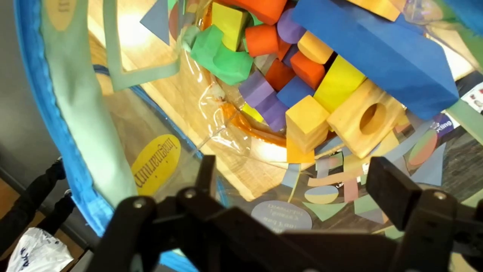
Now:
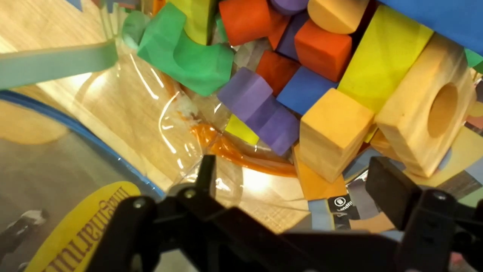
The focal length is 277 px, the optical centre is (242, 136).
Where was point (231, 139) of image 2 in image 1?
[245, 116]
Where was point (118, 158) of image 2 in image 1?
[166, 118]
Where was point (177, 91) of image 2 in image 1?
[213, 81]
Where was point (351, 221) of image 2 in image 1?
[310, 178]
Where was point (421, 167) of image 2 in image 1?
[355, 151]
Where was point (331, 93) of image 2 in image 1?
[307, 99]
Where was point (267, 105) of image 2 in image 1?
[270, 98]
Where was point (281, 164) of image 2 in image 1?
[277, 137]
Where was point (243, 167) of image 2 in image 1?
[251, 136]
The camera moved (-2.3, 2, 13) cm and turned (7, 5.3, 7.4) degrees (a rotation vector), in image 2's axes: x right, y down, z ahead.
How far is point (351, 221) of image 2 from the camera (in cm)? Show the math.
Same point in image 1: (310, 178)
Lens distortion: small
Without the rotation = (310, 178) rotated by (-7, -5.3, -7.4) degrees = (292, 205)
Parallax in x = 292 − 351 = -59 px
Pixels from centre = 292 − 242 = 50 px
Depth = (focal length × move right − pixels from centre × move ahead) ÷ parallax = (277 × (-2.3) − 50 × 13) ÷ (-59) = (-637.1 − 650) ÷ (-59) = -1287.1 ÷ (-59) = 21.8 cm
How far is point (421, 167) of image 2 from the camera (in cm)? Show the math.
Same point in image 1: (355, 151)
Lens distortion: small
Without the rotation = (355, 151) rotated by (-7, -5.3, -7.4) degrees = (330, 171)
Parallax in x = 330 − 421 = -91 px
Pixels from centre = 330 − 242 = 88 px
Depth = (focal length × move right − pixels from centre × move ahead) ÷ parallax = (277 × (-2.3) − 88 × 13) ÷ (-91) = (-637.1 − 1144) ÷ (-91) = -1781.1 ÷ (-91) = 19.6 cm
